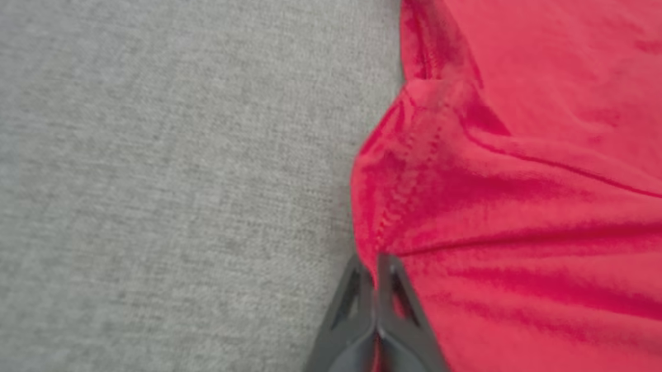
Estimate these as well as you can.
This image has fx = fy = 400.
measured distance point <549, 204> to the red hem seen at <393, 194> (centimeters) ... 4.7
measured distance point <536, 266> to point <581, 20> (centimeters) ... 15.0
measured distance point <392, 280> to point <200, 94> (centimeters) ... 7.8
measured distance point <307, 69> to point <156, 75> (centimeters) ... 4.5
the red hem seen at <393, 194> distance from viewpoint (centimeters) ... 11.1
sensor-to-point <307, 69> distance (centimeters) ... 14.0
